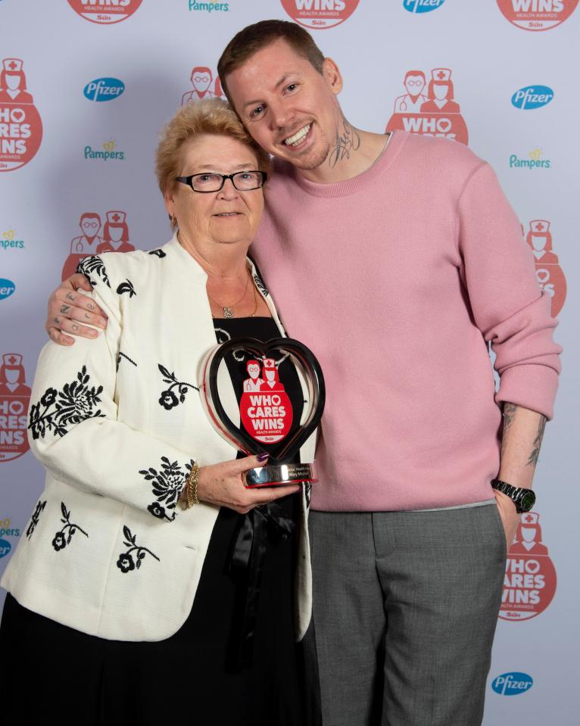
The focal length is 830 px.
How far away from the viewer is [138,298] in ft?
5.07

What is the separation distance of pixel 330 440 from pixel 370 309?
275mm

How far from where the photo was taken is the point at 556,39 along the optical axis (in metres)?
2.33

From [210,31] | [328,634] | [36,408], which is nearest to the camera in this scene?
[36,408]

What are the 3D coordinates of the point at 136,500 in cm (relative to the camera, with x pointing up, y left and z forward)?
(-23, 26, 142)

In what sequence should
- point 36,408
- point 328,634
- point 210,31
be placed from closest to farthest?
point 36,408, point 328,634, point 210,31

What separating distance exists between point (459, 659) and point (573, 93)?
1.59 meters

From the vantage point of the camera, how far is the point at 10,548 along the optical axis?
256 cm

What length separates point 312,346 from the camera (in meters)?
1.70

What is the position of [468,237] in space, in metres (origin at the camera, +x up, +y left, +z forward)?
(0.25, -0.35, 1.63)

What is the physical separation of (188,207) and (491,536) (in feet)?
2.92

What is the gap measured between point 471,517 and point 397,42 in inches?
55.4

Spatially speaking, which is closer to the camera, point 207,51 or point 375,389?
point 375,389

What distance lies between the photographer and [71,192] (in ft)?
7.96

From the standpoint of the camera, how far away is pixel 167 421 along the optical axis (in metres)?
1.49

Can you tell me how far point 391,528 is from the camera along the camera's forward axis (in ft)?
5.38

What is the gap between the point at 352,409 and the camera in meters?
1.65

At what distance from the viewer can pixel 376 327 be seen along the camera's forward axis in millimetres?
1646

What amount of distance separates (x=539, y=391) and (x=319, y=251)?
20.6 inches

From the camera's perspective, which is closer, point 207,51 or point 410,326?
point 410,326

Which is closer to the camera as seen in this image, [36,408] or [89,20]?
[36,408]

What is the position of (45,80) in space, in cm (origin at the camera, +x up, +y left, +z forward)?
(81, 70, 239)

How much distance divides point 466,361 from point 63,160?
4.50ft
